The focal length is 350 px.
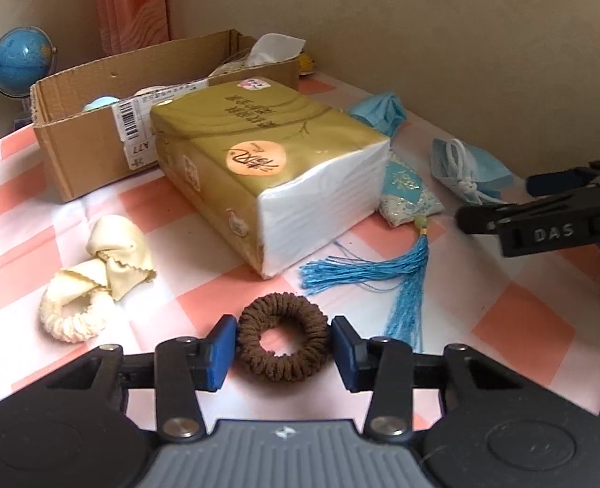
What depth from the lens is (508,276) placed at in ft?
0.653

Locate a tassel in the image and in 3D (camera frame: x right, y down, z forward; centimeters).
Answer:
(407, 201), at (7.1, -2.7, 22.3)

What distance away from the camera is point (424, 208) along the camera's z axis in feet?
0.746

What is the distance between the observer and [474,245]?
21.6 cm

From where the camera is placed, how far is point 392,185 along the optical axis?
0.749ft

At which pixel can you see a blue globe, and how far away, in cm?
[22, 57], 62.3 cm

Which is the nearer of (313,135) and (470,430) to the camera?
(470,430)

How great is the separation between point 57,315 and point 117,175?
13.4cm

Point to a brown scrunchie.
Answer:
(284, 337)

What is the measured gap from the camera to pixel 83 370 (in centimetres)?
7.5

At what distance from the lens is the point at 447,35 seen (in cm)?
28.6

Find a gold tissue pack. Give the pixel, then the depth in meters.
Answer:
(270, 168), 0.163 meters

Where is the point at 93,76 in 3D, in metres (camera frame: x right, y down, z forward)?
(-0.206, -0.169, 0.282)

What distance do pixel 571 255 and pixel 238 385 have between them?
0.824 feet

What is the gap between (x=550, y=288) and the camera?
7.53 inches

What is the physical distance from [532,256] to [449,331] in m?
0.102

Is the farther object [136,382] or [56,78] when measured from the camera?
[56,78]

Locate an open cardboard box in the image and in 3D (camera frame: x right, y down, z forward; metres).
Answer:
(100, 140), at (-0.142, -0.074, 0.215)

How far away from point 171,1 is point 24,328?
32.54 inches

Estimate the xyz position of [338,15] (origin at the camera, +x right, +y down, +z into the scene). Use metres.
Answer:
(0.051, -0.285, 0.373)

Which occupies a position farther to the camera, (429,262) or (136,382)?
(429,262)

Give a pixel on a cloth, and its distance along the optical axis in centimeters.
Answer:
[97,282], 15.3 centimeters

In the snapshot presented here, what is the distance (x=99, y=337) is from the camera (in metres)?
0.158
